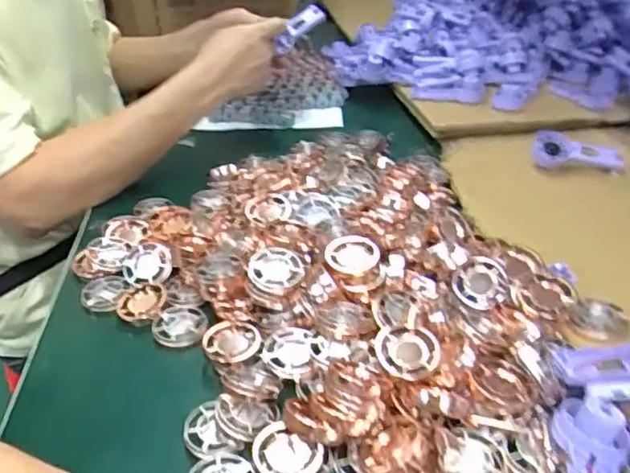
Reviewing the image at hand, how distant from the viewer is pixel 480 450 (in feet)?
1.063

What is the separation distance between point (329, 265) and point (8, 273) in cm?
48.2

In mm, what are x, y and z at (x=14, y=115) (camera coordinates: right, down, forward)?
(-292, -118, 575)

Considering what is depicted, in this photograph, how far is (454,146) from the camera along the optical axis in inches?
27.49

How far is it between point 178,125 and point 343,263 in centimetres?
29.5

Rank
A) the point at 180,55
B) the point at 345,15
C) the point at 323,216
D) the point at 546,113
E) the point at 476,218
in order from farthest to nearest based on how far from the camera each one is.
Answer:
the point at 345,15
the point at 180,55
the point at 546,113
the point at 476,218
the point at 323,216

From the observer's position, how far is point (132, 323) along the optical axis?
0.449m

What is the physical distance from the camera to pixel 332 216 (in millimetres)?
508

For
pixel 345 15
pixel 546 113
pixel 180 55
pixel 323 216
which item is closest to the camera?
pixel 323 216

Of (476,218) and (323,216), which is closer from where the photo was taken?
(323,216)

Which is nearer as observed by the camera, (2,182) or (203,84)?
(2,182)

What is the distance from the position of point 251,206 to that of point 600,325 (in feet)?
0.972

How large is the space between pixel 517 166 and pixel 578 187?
69 mm

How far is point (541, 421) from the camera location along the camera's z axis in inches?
13.17

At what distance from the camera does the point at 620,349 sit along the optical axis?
0.368 meters

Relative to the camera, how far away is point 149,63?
0.925 m

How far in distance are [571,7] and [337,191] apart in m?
0.534

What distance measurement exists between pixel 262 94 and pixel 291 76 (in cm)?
7.4

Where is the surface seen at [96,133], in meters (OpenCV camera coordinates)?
(-0.224, -0.106, 0.605)

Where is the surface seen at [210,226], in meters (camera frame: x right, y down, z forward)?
(-0.093, -0.009, 0.520)

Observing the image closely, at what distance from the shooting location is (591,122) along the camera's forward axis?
0.717m

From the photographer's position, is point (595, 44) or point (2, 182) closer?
point (2, 182)

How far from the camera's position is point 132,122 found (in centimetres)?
61.0
